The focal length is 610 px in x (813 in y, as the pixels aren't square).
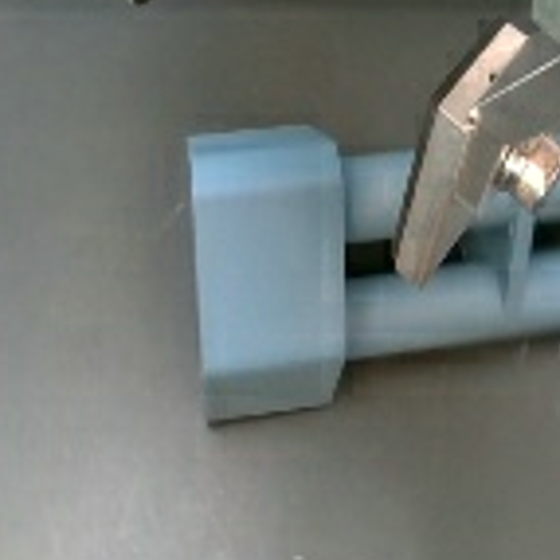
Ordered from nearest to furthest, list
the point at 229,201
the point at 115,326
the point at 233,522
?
the point at 229,201 < the point at 233,522 < the point at 115,326

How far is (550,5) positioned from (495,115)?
1.5 centimetres

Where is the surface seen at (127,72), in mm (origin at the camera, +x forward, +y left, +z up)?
(252, 65, 66)

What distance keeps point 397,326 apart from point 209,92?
11.2 cm

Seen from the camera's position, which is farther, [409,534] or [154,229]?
[154,229]

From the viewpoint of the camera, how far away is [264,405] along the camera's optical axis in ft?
0.629

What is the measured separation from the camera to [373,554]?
18.8 cm

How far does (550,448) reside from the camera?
0.659 feet

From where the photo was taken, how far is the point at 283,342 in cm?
17.1

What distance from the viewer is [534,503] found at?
0.638 feet

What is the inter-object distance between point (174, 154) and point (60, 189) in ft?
0.147

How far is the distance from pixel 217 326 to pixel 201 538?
53 millimetres

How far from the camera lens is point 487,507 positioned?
0.194m

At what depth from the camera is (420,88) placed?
253 millimetres

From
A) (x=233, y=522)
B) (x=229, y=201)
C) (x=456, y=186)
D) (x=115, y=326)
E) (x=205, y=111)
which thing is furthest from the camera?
(x=205, y=111)

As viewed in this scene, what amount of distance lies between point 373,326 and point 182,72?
0.122 meters

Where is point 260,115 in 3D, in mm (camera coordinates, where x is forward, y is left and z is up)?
(245, 8, 50)

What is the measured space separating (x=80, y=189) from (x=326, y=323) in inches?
4.42

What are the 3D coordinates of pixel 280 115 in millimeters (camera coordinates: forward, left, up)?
(245, 0, 50)

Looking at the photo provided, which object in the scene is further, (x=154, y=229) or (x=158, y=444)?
(x=154, y=229)

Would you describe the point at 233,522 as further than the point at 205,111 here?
No

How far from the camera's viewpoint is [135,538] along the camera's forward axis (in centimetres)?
18.6

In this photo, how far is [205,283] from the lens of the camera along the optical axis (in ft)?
0.536
